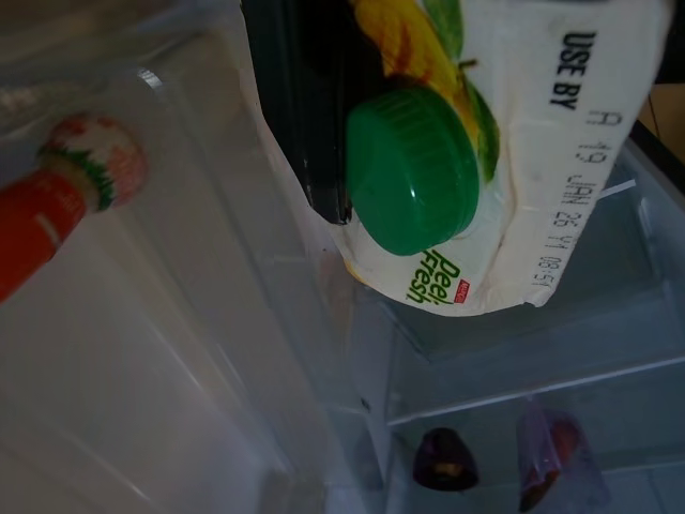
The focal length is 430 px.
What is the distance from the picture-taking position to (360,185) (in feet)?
0.244

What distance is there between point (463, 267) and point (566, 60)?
4.2 centimetres

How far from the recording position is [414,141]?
2.61 inches

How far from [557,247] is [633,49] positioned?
36 millimetres

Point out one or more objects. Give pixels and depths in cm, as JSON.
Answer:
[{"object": "green cap", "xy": [412, 170], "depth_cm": 6.6}]

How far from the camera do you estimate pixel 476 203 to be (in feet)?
0.244

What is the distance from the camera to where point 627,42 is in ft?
0.242

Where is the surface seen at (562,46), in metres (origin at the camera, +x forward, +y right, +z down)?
(0.078, 0.039, -0.037)

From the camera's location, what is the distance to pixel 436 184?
0.221 ft

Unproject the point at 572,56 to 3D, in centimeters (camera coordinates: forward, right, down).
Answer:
(7.8, 4.2, -3.6)

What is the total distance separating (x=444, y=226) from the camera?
71 millimetres

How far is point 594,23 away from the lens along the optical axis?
0.074m

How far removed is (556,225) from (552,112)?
2.3cm

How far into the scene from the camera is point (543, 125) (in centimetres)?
8.0
